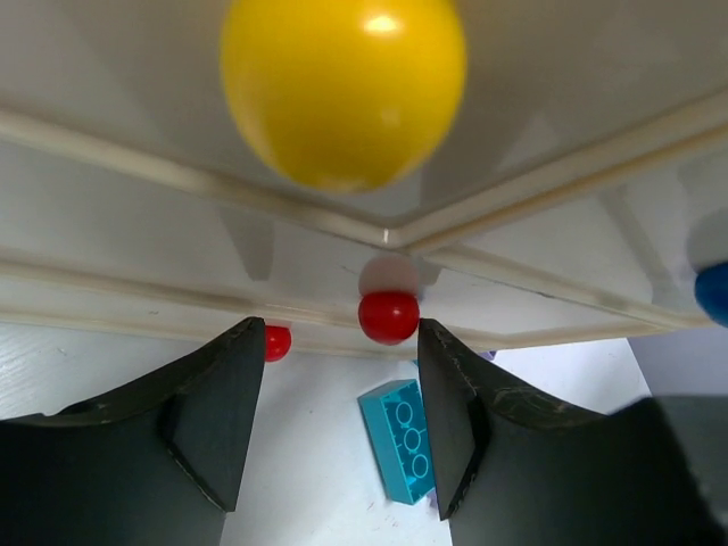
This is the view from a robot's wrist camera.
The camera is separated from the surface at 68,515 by 55 millimetres.
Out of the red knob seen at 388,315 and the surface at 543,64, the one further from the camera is the red knob seen at 388,315.
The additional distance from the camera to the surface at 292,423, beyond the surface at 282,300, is 96 millimetres.
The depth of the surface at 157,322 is 182 millimetres.
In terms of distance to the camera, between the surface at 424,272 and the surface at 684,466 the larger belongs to the surface at 424,272.
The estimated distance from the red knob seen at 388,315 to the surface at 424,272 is 26 millimetres.
